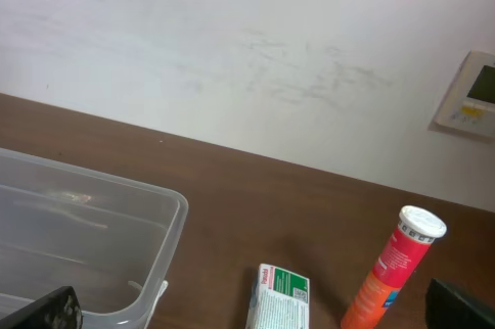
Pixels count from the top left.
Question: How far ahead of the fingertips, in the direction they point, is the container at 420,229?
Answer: 135 millimeters

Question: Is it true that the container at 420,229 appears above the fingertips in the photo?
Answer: yes

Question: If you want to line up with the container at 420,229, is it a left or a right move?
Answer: right

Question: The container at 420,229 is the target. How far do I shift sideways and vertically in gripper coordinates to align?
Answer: right by 132 millimeters; down by 60 millimeters

